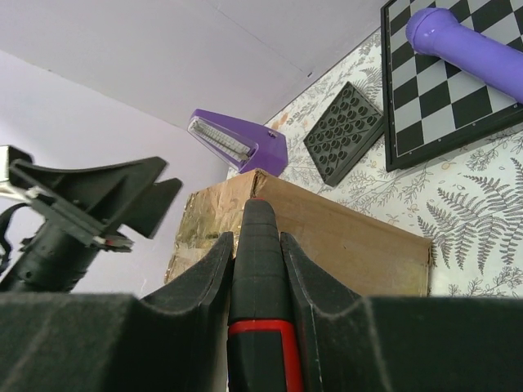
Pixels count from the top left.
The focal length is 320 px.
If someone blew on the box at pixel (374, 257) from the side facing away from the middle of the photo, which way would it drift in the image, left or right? left
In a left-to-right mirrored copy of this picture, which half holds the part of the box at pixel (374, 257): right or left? left
